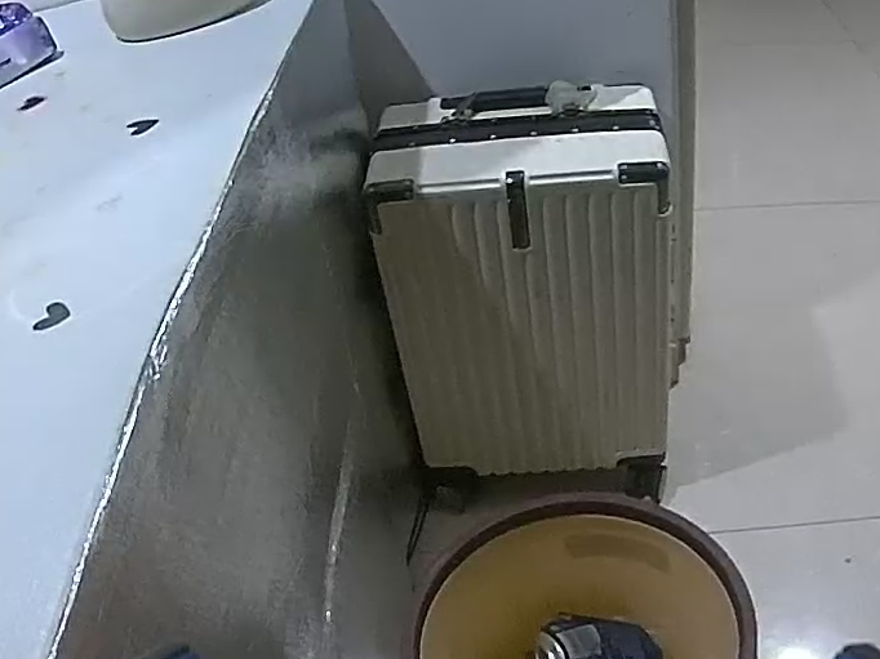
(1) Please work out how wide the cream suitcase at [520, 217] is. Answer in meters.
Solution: It's about 0.340 m across.
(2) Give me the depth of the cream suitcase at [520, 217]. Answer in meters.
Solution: Looks like 1.050 m.
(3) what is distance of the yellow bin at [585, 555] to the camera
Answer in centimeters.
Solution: The yellow bin at [585, 555] sits about 76.5 cm away.
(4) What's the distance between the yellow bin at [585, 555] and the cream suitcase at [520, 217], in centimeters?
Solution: About 44.0 cm, straight-line.
